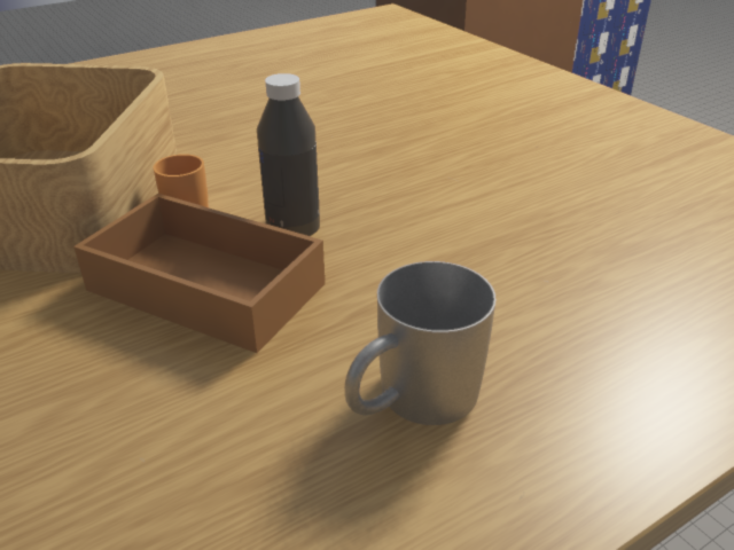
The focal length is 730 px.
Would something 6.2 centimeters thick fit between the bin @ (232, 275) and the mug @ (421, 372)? yes
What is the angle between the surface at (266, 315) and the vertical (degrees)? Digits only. 0
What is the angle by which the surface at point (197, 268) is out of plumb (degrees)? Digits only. 90
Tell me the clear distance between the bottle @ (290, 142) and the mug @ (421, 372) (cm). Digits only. 19.6
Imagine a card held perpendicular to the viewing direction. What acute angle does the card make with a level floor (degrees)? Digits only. 55
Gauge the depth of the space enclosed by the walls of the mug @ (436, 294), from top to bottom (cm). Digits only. 8.2
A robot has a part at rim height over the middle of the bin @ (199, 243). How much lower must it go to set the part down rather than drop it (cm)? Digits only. 4.1
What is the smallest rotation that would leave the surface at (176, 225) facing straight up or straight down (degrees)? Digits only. 90
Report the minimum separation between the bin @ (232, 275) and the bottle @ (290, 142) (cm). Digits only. 4.4
